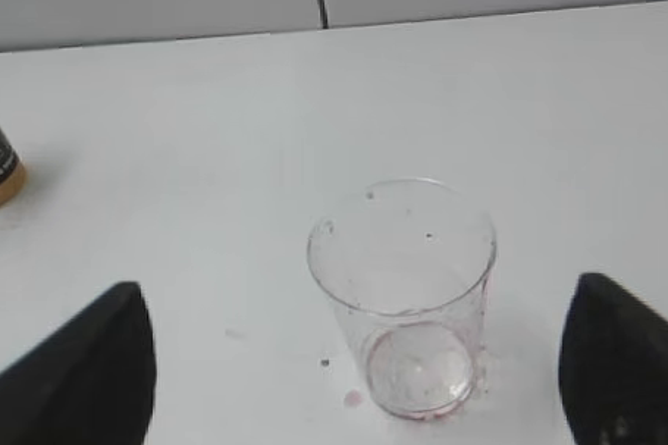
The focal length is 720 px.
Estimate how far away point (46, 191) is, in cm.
45.7
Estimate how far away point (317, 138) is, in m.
0.461
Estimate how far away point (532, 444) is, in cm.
30.4
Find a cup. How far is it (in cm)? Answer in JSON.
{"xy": [403, 297], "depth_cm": 36.2}
